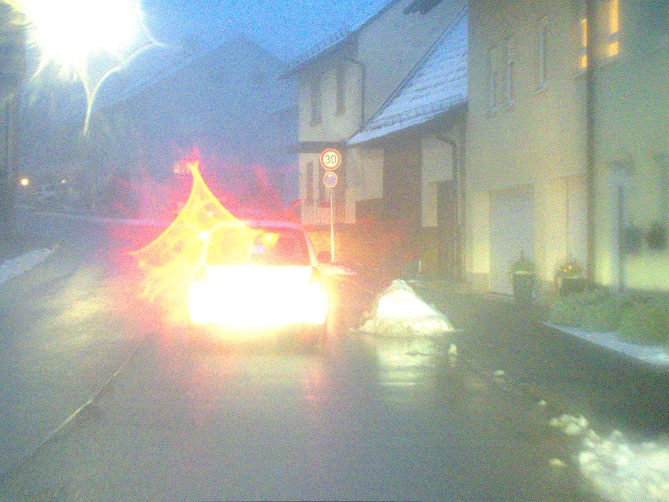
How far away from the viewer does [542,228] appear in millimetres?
26469

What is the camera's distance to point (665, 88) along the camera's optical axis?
18.7 m

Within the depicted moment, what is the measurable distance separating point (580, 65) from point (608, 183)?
8.21 feet

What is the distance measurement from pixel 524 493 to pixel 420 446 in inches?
67.2

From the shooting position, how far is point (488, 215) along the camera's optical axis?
97.3 feet

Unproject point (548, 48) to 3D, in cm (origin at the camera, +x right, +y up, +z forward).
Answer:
(368, 345, 2464)

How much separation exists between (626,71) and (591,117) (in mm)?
1940

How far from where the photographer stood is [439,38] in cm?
4071

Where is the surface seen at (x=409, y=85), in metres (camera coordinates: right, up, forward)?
(2.13, 4.64, 40.47)

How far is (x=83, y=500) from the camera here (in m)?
7.60

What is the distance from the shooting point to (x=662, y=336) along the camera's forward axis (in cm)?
1540

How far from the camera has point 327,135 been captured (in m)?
40.4

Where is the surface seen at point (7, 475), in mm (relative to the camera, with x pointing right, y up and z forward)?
(-1891, -1286, 8260)

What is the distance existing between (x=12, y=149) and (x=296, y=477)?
4274cm

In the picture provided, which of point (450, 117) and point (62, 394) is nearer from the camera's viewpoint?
point (62, 394)

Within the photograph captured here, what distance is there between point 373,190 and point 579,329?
74.5ft

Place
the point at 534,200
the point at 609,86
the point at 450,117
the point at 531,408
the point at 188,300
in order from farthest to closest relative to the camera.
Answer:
the point at 450,117 → the point at 534,200 → the point at 609,86 → the point at 188,300 → the point at 531,408

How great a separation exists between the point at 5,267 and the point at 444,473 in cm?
2320

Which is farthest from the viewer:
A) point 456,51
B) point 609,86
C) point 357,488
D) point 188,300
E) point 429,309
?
point 456,51

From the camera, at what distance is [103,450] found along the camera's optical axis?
9.22 m

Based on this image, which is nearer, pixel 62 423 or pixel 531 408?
pixel 62 423

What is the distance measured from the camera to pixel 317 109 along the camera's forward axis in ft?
155

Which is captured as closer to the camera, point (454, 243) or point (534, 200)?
point (534, 200)
